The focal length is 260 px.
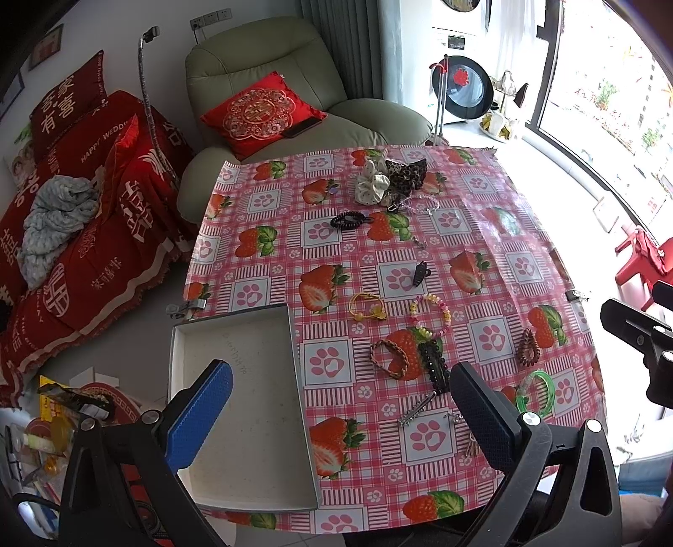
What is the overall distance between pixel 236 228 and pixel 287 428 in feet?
1.317

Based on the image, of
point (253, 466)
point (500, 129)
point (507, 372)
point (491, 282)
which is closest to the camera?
point (253, 466)

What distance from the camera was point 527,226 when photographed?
45.0cm

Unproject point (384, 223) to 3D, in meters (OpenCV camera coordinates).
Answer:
(0.085, -0.122, 0.477)

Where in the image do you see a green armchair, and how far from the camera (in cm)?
(302, 69), 93.8 cm

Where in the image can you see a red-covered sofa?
[84, 219]

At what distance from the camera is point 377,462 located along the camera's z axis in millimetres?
281

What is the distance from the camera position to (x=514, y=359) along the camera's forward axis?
0.324m

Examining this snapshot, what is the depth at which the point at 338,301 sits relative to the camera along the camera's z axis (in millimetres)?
402

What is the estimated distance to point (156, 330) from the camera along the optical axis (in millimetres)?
992

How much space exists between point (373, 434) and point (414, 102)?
1.481 meters

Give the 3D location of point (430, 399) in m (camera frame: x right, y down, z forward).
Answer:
(0.120, 0.148, 0.308)

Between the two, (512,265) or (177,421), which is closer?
(177,421)

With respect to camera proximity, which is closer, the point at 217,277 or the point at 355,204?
the point at 217,277

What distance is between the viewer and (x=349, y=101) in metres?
1.025

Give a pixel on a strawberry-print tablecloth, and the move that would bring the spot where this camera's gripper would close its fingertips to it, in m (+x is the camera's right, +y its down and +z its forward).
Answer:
(496, 236), offset (0.313, -0.137, 0.311)

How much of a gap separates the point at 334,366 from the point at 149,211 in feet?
3.063

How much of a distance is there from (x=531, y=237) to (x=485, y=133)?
76.39 inches

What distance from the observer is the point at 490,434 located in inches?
2.73

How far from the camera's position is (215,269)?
46.4cm

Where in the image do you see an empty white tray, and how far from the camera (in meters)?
(236, 404), 0.326 meters
